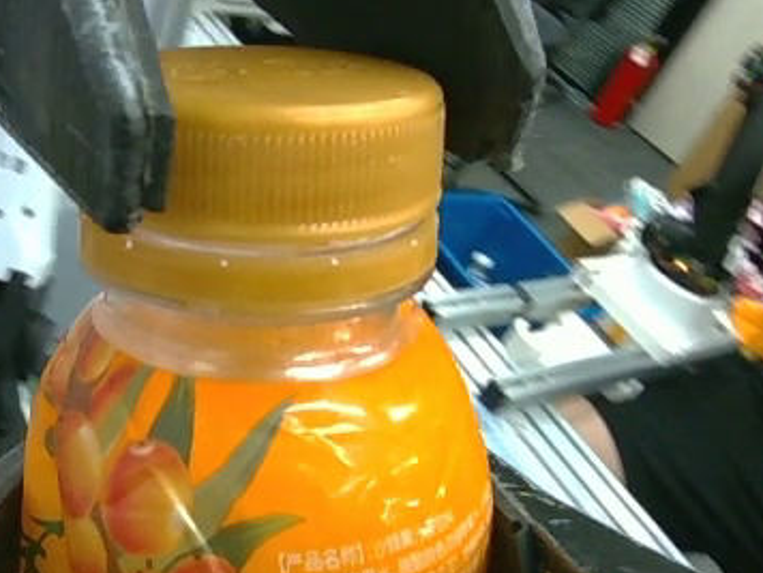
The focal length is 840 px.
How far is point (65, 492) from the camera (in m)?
0.091
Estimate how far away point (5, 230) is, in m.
0.485
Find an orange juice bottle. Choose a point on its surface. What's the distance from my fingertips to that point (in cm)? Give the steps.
Where the fingertips would meet: pixel (249, 434), depth ≈ 14.9 cm
Orange juice bottle: pixel (256, 539), depth ≈ 8.3 cm
Forward = object depth - fingertip depth = 8.3 - 14.9 = -6.6 cm
Right of the fingertips ≈ 0.1 cm
Down from the fingertips ≈ 0.2 cm
Straight-line distance = sqrt(forward^2 + right^2 + down^2) = sqrt((-6.6)^2 + 0.1^2 + 0.2^2) = 6.6 cm
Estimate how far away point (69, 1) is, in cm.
7.1
